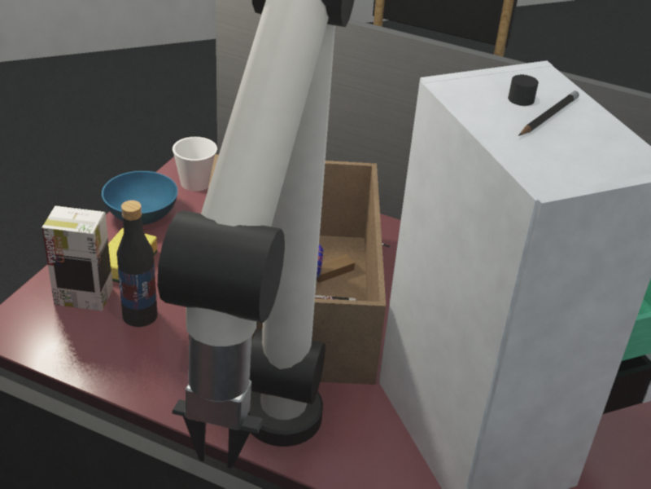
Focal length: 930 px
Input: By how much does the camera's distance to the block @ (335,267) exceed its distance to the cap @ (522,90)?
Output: The block @ (335,267) sits 0.58 metres further back.
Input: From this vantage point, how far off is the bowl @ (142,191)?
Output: Estimated at 1.86 metres.
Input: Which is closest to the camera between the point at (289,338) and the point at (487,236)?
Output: It's the point at (487,236).
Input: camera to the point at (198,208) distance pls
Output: Close to 1.86 metres.
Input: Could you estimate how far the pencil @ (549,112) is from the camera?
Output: It's 1.11 metres away.
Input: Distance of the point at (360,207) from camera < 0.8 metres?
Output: no
